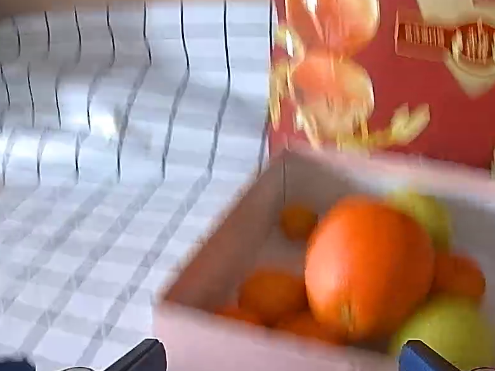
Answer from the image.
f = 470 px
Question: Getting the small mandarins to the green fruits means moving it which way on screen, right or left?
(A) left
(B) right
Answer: (B)

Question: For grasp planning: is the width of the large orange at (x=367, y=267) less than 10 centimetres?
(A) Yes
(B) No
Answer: (A)

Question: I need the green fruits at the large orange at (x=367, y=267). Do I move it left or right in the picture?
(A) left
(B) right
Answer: (A)

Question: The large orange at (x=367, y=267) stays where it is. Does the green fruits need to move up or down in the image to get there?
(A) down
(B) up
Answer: (B)

